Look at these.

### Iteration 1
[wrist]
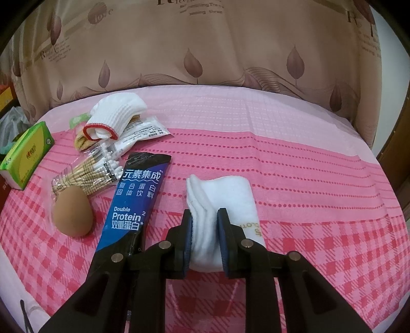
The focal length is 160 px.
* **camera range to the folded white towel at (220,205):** 0.117 m
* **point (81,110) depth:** 0.324 m

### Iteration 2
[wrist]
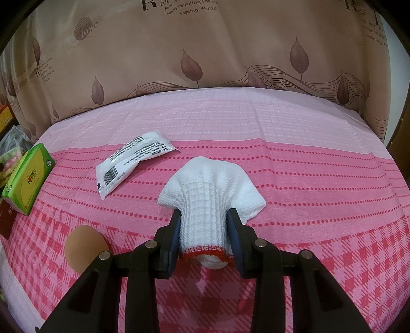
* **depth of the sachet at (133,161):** 0.169 m
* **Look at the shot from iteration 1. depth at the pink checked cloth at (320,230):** 0.117 m
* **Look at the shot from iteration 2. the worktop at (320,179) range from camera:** 0.144 m
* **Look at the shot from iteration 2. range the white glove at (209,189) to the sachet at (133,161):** 0.106 m
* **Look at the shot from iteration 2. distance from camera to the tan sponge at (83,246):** 0.091 m
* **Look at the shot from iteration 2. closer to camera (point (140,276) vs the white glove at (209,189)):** Point (140,276)
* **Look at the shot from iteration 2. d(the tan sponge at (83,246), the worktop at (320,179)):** 0.242 m
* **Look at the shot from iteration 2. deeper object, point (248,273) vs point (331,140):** Point (331,140)
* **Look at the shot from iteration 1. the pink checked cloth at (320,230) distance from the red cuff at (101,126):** 0.268 m
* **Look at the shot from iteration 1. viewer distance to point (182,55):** 0.297 m
